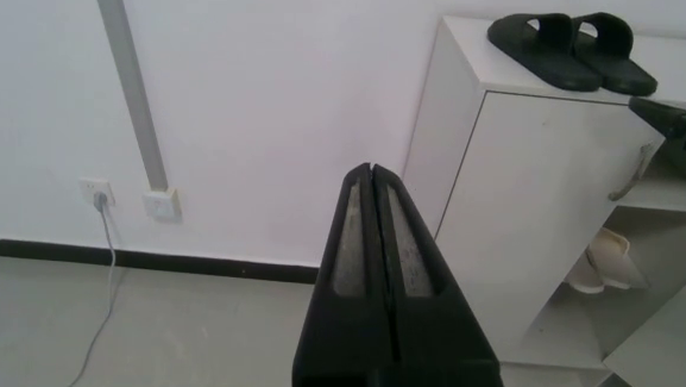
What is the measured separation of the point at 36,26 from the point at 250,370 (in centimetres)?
73.4

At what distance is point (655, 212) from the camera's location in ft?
2.23

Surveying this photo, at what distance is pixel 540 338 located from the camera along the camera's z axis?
806mm

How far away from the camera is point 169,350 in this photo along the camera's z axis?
2.658 feet

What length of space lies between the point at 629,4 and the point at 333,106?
19.32 inches

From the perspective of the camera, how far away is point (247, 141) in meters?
0.72

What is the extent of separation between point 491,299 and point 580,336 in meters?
0.35

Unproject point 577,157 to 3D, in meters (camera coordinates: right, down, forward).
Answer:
(0.272, -0.042, 0.446)

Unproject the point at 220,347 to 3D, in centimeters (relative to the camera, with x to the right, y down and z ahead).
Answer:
(-26.9, 33.4, 82.6)

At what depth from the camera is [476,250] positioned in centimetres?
54.3

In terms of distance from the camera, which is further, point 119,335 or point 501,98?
point 119,335

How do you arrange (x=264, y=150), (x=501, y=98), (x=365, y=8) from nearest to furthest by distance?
(x=501, y=98) → (x=365, y=8) → (x=264, y=150)

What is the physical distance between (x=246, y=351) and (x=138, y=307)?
27.3 cm

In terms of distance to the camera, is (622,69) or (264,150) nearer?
(622,69)

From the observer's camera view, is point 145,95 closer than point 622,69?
No

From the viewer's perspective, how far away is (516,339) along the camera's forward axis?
71.1cm

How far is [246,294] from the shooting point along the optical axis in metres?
0.91

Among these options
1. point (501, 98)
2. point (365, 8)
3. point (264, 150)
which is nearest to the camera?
point (501, 98)

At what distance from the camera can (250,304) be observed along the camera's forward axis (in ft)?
2.95

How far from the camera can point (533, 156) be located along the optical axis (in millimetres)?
443

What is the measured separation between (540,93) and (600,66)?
95 mm

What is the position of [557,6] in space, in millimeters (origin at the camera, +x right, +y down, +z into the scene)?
(329, -288, 589)

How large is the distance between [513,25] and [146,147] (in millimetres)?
641
